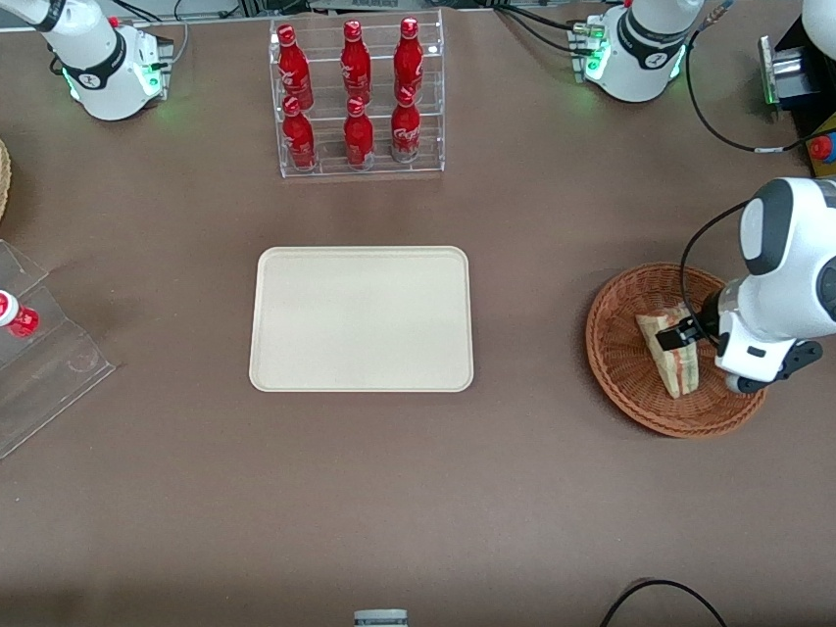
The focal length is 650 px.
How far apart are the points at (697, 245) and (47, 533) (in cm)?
118.4
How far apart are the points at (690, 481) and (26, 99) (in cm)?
142.8
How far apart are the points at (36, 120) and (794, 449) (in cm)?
149.8
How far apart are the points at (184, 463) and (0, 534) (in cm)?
29.8
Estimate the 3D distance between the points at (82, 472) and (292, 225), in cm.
54.4
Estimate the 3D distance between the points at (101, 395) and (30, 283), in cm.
26.0
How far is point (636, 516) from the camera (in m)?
0.979
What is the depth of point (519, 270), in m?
1.141
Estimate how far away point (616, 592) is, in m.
0.941
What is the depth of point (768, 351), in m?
0.753
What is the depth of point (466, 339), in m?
1.095
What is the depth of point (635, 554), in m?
0.961
